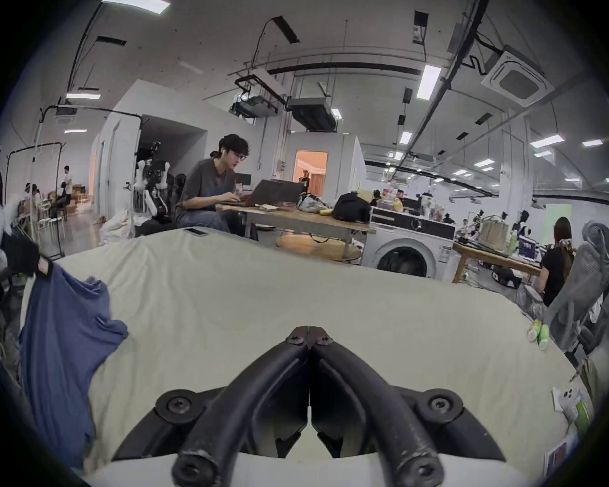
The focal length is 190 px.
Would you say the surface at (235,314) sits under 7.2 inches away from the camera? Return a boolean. false
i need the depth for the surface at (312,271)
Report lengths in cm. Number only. 73.1
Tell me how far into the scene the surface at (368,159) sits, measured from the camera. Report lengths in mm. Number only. 7005
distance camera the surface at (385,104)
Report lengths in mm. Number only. 5489
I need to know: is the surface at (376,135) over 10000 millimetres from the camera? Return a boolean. false
